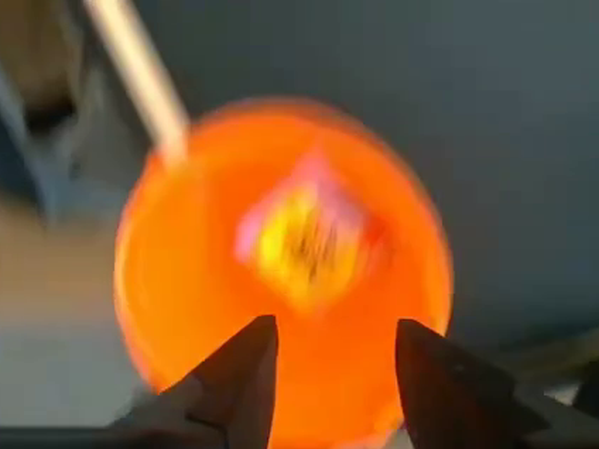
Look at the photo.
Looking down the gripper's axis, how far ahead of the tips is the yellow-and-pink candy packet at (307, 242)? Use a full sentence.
The along-axis distance from the fingertips to the yellow-and-pink candy packet at (307, 242) works out to 15.5 centimetres.
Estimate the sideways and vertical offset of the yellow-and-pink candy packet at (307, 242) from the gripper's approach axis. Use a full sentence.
The in-plane displacement from the gripper axis to the yellow-and-pink candy packet at (307, 242) amounts to 0.7 centimetres left and 3.1 centimetres down.
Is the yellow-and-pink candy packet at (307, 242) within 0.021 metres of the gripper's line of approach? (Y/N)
N
